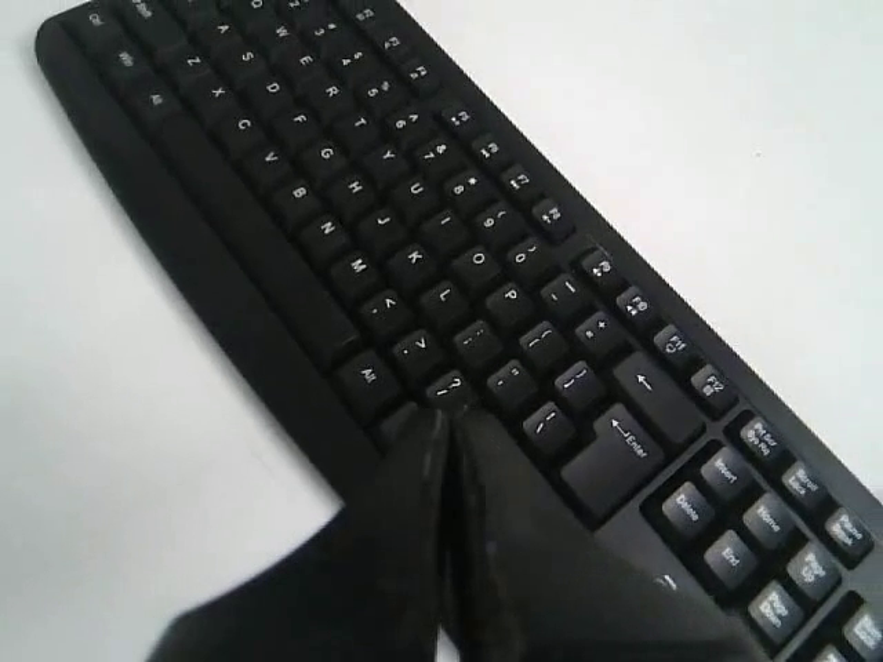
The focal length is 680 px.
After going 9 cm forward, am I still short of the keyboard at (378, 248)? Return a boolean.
True
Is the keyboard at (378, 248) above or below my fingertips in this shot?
Above.
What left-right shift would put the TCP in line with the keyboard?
Left: 2.3 cm.
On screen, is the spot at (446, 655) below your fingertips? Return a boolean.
True.
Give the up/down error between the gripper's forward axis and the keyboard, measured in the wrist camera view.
Up: 0.6 cm.
